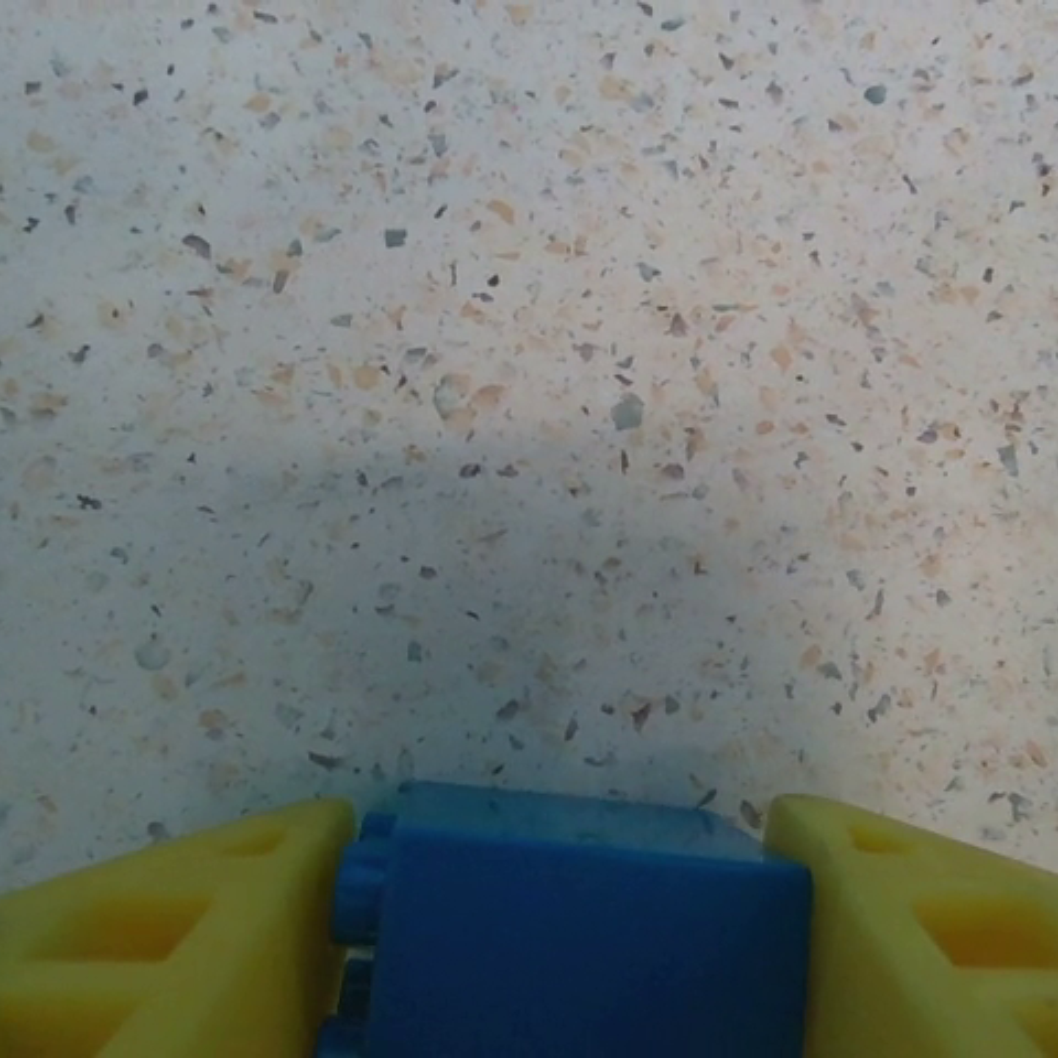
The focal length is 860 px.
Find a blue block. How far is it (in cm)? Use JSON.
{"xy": [580, 937], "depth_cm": 7.6}
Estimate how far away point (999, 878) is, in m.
0.071
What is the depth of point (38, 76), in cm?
11.3
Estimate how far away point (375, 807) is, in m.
0.104
